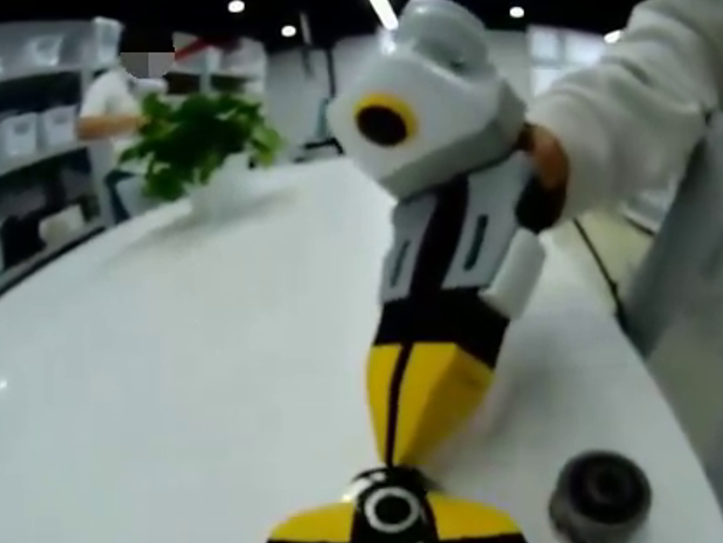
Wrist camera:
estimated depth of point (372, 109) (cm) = 14.5
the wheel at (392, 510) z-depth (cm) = 10.9
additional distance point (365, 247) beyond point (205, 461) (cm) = 28.0
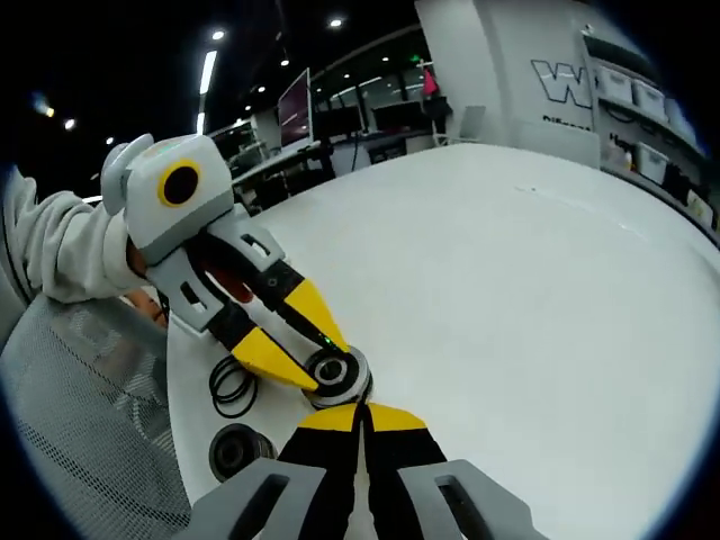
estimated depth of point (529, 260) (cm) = 19.1
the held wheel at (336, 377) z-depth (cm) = 12.5
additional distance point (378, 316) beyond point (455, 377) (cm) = 5.4
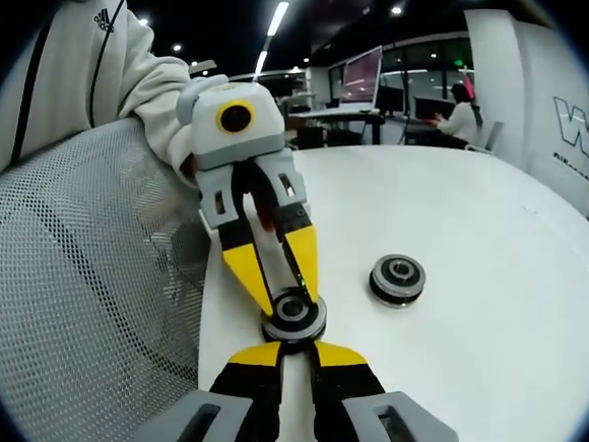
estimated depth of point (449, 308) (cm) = 12.4
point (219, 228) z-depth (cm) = 13.9
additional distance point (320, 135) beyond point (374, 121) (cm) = 256.5
